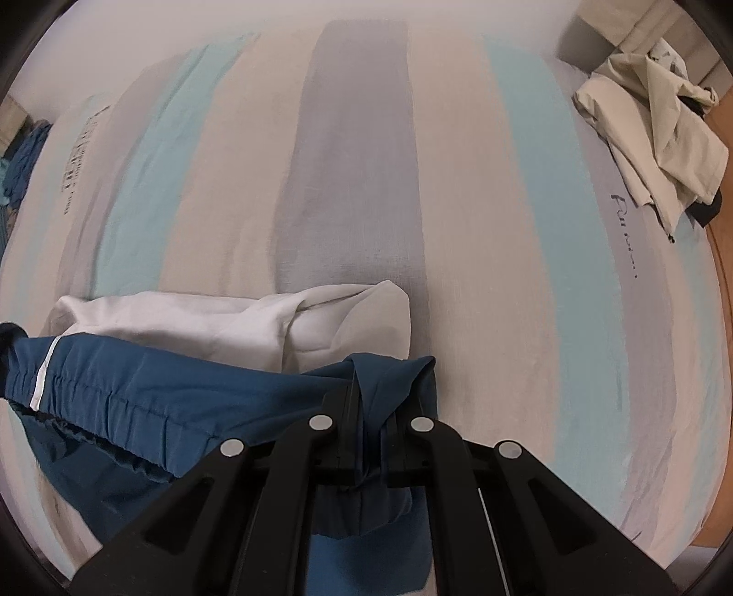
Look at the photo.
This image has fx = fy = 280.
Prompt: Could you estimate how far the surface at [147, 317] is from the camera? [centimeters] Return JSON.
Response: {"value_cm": 20.3}

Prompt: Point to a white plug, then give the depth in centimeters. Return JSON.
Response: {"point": null, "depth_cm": null}

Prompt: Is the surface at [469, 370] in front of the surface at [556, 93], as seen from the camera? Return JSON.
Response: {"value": true}

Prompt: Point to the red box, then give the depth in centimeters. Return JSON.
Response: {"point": null, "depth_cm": null}

